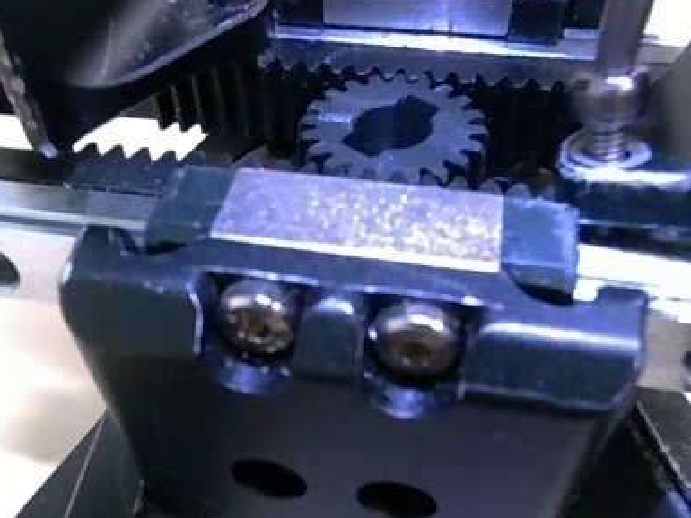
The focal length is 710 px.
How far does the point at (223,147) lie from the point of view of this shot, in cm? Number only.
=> 7.9
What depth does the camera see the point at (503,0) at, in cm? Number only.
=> 6.9
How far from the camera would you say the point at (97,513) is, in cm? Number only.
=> 6.1
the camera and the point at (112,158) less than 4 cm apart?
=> no
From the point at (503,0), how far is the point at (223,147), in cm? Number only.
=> 3.2
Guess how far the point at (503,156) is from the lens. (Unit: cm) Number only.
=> 7.3
